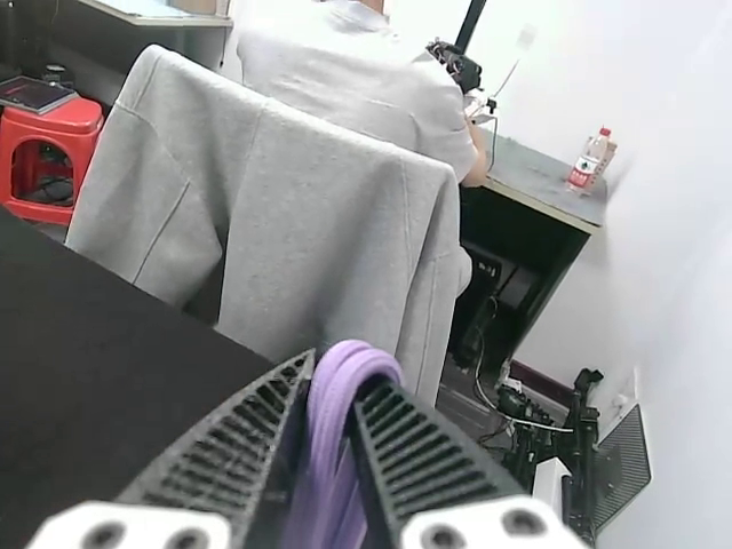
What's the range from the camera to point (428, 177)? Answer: 0.687 meters.
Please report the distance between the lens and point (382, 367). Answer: 0.120 meters.
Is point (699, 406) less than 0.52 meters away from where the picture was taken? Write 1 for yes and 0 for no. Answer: 0
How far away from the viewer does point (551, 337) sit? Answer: 1.975 meters.
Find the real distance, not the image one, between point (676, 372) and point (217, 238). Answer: 1.206 meters.
